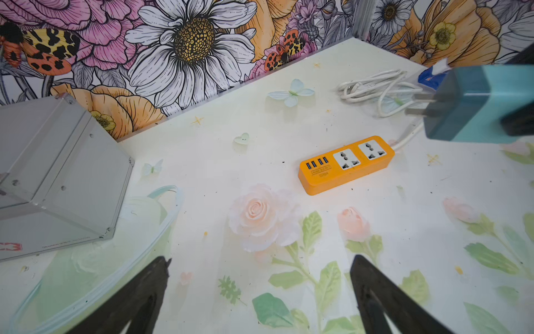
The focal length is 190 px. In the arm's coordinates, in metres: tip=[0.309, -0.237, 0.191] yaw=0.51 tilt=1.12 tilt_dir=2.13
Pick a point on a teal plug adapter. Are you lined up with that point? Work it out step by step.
Teal plug adapter: at (474, 107)
Where the gripper would land if lowered vertically: (277, 295)
Error right in the image ≈ 0.122 m
Error up in the image ≈ 0.067 m
Image right, in the arm's axes = (cos(yaw), sin(yaw)) = (cos(0.51), sin(0.51)) = (0.873, 0.488)
Image up, in the arm's axes = (-sin(yaw), cos(yaw)) = (-0.488, 0.873)
Move = error right × image right + error up × image up = 0.122 × (0.873, 0.488) + 0.067 × (-0.488, 0.873) = (0.074, 0.118) m
New position = tip + move = (0.309, -0.237) + (0.074, 0.118) = (0.383, -0.119) m
Distance to move = √(0.074² + 0.118²) = 0.139 m
Lined up (within 0.02 m)? 0.139 ≥ 0.02, so no
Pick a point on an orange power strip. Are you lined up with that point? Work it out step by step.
Orange power strip: at (346, 165)
Where the gripper would land if lowered vertically: (277, 295)
Error right in the image ≈ 0.128 m
Error up in the image ≈ 0.167 m
Image right, in the arm's axes = (cos(yaw), sin(yaw)) = (cos(0.51), sin(0.51)) = (0.873, 0.488)
Image up, in the arm's axes = (-sin(yaw), cos(yaw)) = (-0.488, 0.873)
Move = error right × image right + error up × image up = 0.128 × (0.873, 0.488) + 0.167 × (-0.488, 0.873) = (0.030, 0.208) m
New position = tip + move = (0.309, -0.237) + (0.030, 0.208) = (0.339, -0.029) m
Distance to move = √(0.030² + 0.208²) = 0.210 m
Lined up (within 0.02 m)? 0.210 ≥ 0.02, so no
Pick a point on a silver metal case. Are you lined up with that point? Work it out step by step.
Silver metal case: at (58, 179)
Where the gripper would land if lowered vertically: (277, 295)
Error right in the image ≈ -0.273 m
Error up in the image ≈ 0.114 m
Image right, in the arm's axes = (cos(yaw), sin(yaw)) = (cos(0.51), sin(0.51)) = (0.873, 0.488)
Image up, in the arm's axes = (-sin(yaw), cos(yaw)) = (-0.488, 0.873)
Move = error right × image right + error up × image up = -0.273 × (0.873, 0.488) + 0.114 × (-0.488, 0.873) = (-0.294, -0.034) m
New position = tip + move = (0.309, -0.237) + (-0.294, -0.034) = (0.015, -0.271) m
Distance to move = √((-0.294)² + (-0.034)²) = 0.296 m
Lined up (within 0.02 m)? 0.296 ≥ 0.02, so no
